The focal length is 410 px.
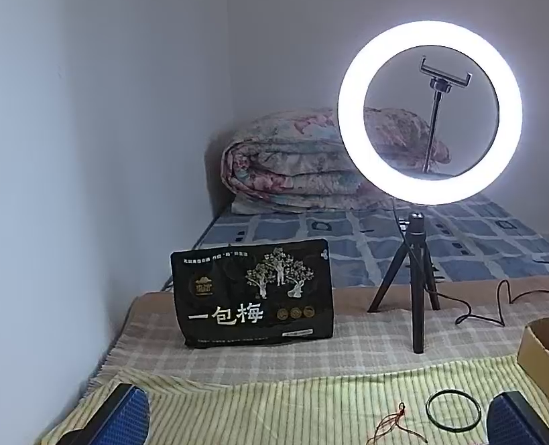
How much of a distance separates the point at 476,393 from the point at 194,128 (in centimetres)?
102.3

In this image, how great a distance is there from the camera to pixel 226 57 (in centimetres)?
163.5

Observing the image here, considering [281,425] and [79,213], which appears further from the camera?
[79,213]

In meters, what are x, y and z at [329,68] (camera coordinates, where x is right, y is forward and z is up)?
(0.221, 1.670, 0.663)

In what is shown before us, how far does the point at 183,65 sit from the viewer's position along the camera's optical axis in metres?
1.069

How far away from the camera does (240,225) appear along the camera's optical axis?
1.268 m

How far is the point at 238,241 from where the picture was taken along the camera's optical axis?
113.8cm

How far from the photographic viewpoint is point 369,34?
5.276 feet

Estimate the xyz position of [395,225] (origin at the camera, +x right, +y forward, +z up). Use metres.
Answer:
(0.350, 1.169, -0.006)

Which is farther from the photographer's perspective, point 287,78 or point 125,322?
point 287,78

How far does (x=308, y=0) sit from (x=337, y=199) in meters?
0.925

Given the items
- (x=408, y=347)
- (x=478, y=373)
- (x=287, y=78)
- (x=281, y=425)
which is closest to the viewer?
(x=281, y=425)

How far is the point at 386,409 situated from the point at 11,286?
46.7 centimetres

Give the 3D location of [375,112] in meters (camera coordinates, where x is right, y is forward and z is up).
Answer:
(0.324, 1.299, 0.367)

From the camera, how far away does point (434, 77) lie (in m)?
0.496

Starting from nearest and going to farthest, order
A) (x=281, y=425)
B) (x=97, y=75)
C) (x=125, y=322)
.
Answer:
(x=281, y=425), (x=97, y=75), (x=125, y=322)

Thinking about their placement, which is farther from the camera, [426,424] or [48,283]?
[48,283]

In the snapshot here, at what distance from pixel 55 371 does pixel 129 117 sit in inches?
19.13

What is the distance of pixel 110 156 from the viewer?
67.1 centimetres

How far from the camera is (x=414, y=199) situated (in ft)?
1.836

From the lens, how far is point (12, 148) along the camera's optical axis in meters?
0.414

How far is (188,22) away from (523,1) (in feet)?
4.857

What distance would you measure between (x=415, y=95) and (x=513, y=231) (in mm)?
817
